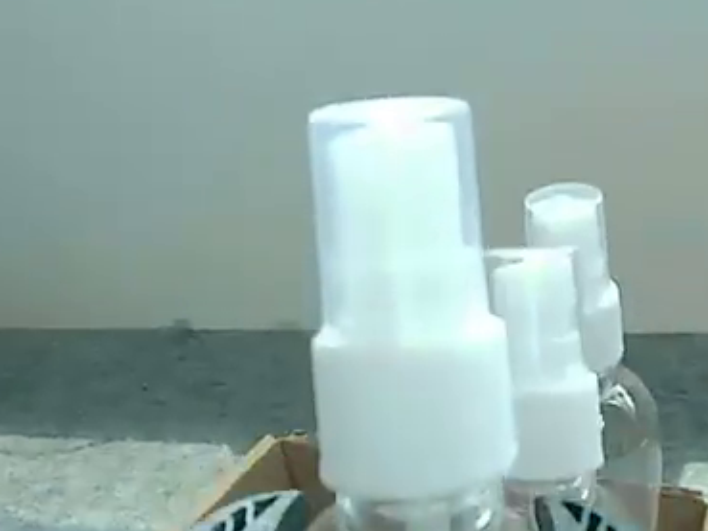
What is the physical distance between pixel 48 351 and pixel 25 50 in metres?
0.156

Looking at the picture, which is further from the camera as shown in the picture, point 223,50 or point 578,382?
point 223,50

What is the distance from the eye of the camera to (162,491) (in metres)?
0.352

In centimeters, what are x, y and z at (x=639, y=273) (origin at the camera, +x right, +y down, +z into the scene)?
(13.8, 0.3, 40.8)

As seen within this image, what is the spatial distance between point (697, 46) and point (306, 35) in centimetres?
17.4

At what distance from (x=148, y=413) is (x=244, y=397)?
44 millimetres

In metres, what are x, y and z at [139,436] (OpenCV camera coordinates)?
(-0.095, 0.076, 0.394)

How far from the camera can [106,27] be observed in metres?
0.440

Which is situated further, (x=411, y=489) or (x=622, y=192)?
(x=622, y=192)

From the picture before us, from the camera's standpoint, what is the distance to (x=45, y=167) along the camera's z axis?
481 millimetres

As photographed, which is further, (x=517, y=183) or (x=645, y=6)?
(x=517, y=183)

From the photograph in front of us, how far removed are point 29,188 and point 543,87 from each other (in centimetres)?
27.8

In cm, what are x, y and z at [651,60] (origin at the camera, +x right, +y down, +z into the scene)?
(12.8, -8.9, 37.2)

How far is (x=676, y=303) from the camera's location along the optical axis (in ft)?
1.339

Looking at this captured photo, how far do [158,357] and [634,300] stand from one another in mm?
247

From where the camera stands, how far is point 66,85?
458 millimetres

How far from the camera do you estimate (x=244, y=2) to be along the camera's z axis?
415 millimetres

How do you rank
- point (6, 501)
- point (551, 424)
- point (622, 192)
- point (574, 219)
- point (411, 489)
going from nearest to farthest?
point (411, 489) → point (551, 424) → point (574, 219) → point (6, 501) → point (622, 192)

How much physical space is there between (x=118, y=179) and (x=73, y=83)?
0.050 metres

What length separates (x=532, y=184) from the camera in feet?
1.340

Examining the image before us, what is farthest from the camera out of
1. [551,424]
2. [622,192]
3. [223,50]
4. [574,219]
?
[223,50]

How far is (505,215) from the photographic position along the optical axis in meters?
0.417

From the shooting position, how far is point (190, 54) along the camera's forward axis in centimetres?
43.2
